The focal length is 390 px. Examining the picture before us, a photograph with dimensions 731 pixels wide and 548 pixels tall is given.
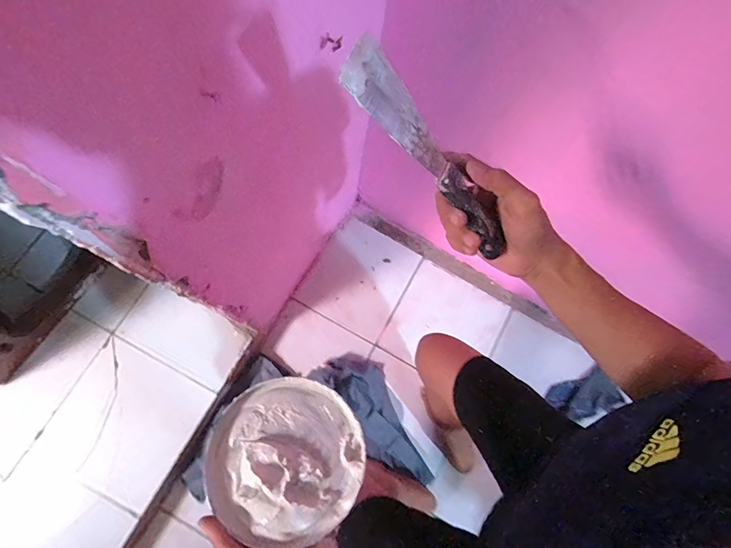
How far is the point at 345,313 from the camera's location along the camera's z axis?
1109mm

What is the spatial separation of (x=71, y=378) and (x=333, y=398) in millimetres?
852

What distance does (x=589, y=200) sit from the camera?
0.706 meters

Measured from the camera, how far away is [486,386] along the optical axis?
65.6 cm

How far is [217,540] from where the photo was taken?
34.5cm

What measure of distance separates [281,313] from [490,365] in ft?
2.004

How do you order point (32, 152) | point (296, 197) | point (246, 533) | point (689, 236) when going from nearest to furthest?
point (32, 152) < point (246, 533) < point (689, 236) < point (296, 197)

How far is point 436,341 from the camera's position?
30.18 inches

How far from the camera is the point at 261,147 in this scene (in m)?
0.754

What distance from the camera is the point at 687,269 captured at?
2.326 feet

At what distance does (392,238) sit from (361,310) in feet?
0.773

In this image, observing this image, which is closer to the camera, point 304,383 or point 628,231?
point 304,383

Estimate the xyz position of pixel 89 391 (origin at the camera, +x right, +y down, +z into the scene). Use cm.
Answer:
(-64.9, 27.8, 92.1)

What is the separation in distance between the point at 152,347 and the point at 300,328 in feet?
1.200

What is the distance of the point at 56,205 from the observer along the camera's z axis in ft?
0.816

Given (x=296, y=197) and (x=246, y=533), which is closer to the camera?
(x=246, y=533)

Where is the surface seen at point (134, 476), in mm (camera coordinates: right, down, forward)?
(-535, 468, 906)

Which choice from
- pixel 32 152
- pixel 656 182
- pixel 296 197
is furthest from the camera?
pixel 296 197

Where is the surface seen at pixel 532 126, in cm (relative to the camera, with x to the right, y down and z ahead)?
(27.9, -24.7, 65.6)

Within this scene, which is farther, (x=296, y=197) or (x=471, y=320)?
(x=471, y=320)

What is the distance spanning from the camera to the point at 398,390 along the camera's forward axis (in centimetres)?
108.2

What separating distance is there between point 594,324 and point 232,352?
0.827 m

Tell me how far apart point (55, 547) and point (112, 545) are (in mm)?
122
